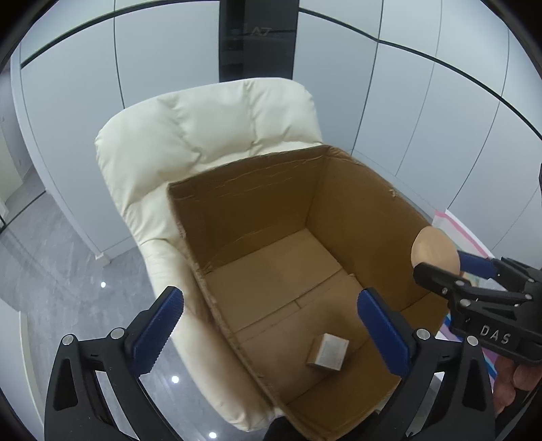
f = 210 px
depth to the small white box at [327, 351]: 25.8 centimeters
foreground pick, the surface at [361, 107] vs the open cardboard carton at [244, 163]: The open cardboard carton at [244, 163]
the cream padded chair at [203, 129] distance from viewpoint: 36.8 centimeters
the surface at [371, 284] depth value: 36.0 centimeters
the surface at [273, 376] or the surface at [202, 401] in front: The surface at [273, 376]
range to the surface at [207, 296]: 14.6 centimeters
real distance the cream padded chair at [203, 129] to the small white box at [327, 351]: 45.0 centimeters
